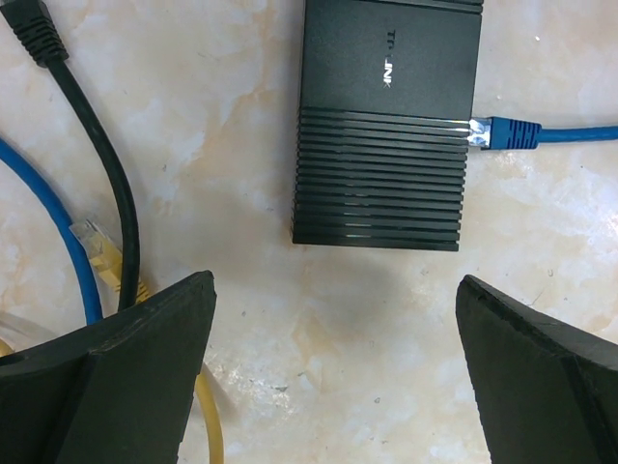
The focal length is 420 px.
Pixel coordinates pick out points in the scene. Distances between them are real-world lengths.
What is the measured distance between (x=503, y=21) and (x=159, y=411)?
195 millimetres

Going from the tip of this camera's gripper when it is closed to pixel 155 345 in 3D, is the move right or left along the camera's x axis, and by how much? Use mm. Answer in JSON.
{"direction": "left", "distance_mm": 46}

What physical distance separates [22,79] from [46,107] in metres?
0.013

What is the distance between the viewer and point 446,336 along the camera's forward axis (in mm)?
195

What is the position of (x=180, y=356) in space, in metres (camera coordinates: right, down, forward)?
(-0.037, 0.035, 0.120)

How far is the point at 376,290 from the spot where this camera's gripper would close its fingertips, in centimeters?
4.8

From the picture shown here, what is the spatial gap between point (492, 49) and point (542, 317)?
0.421 ft

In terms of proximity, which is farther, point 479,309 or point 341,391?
point 341,391

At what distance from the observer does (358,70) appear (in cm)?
15.0

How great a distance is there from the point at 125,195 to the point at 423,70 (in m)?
0.125

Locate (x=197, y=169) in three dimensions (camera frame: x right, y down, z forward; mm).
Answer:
(-47, -26, 178)

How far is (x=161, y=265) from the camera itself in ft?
0.603

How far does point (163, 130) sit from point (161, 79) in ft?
0.067

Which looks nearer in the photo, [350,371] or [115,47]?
[115,47]

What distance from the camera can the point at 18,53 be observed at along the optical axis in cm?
16.9

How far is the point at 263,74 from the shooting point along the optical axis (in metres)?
0.174

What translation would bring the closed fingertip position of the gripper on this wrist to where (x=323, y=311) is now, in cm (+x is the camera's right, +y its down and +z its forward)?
(-0.2, 1.7, 4.2)

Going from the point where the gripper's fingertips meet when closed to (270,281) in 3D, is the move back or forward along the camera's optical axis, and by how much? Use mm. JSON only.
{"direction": "forward", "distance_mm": 38}

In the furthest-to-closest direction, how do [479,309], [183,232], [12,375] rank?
[183,232], [479,309], [12,375]

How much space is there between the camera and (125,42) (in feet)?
0.556

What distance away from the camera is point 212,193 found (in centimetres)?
18.0

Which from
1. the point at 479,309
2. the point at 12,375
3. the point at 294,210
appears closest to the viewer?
the point at 12,375

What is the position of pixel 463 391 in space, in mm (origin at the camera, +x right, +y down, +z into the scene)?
(76, 78, 200)

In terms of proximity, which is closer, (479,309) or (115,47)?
(479,309)

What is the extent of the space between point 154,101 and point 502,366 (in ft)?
0.522

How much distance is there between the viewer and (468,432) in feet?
0.668

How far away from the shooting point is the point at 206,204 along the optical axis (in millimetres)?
181
